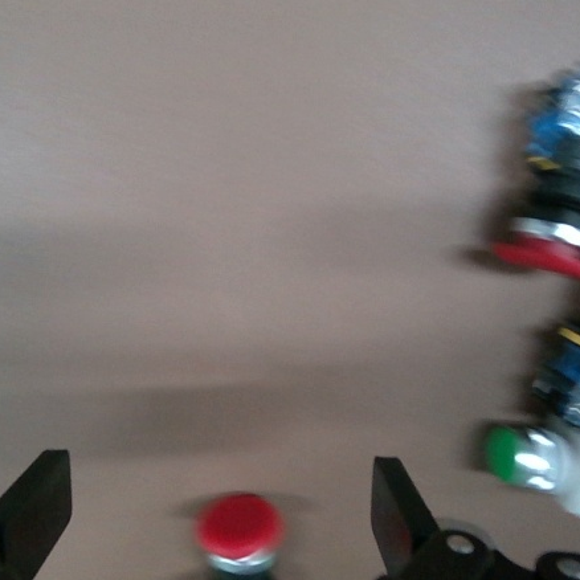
1. Please report the left/right offset of the red cap at (240, 532) from the gripper. Tell me briefly.
Roughly 0.004m to the right for the red cap at (240, 532).
2. how far ahead along the gripper direction is the red cap at (240, 532)
Tell me briefly.
It's 0.055m.
3. Using the camera on the wrist, should the hand be nudged up or down to point right at the red cap at (240, 532)? Tell me briefly.
Nudge it down.
